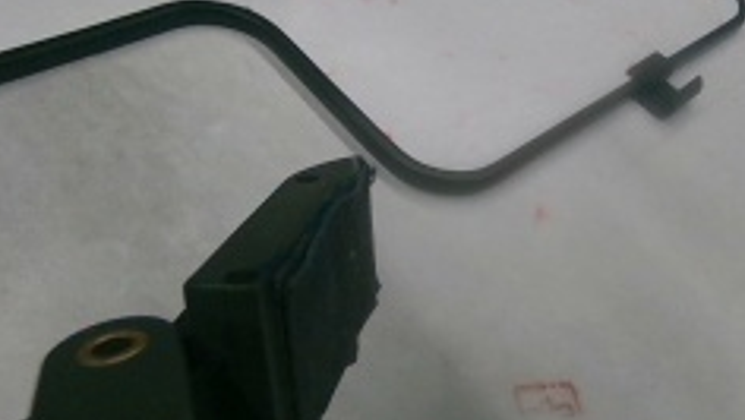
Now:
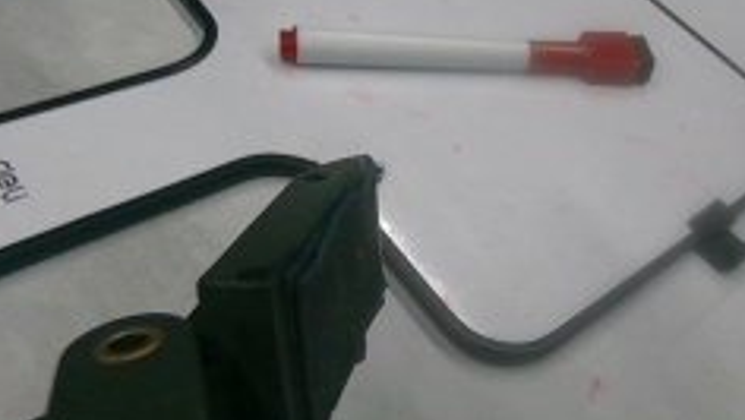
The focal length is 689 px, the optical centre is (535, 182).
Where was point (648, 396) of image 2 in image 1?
[591, 223]
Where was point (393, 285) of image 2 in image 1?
[332, 122]
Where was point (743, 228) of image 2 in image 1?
[679, 79]
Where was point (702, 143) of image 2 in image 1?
[640, 4]
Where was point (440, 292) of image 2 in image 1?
[381, 127]
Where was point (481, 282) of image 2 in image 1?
[422, 119]
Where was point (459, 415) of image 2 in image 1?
[404, 237]
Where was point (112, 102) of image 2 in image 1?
out of view
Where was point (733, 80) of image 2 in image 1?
out of view
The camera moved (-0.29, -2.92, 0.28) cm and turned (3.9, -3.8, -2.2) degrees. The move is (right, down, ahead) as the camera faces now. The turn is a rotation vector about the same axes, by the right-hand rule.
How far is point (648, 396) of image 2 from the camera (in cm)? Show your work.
In image 1: (591, 223)
Lens distortion: small
Corrected for the turn = (591, 223) rotated by (-3.9, 3.8, 2.2) degrees = (635, 274)
Disparity in y = 274 − 396 = -122 px
Pixels from centre = 274 − 182 = 92 px
Depth = (focal length × move down − pixels from centre × move ahead) ÷ disparity = (689 × (-2.92) − 92 × 0.28) ÷ (-122) = (-2011.88 − 25.76) ÷ (-122) = -2037.64 ÷ (-122) = 16.7 cm
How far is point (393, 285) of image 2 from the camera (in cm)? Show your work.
In image 1: (332, 122)
Lens distortion: small
Corrected for the turn = (332, 122) rotated by (-3.9, 3.8, 2.2) degrees = (383, 163)
Disparity in y = 163 − 285 = -122 px
Pixels from centre = 163 − 182 = -19 px
Depth = (focal length × move down − pixels from centre × move ahead) ÷ disparity = (689 × (-2.92) − (-19) × 0.28) ÷ (-122) = (-2011.88 − (-5.32)) ÷ (-122) = -2006.56 ÷ (-122) = 16.4 cm
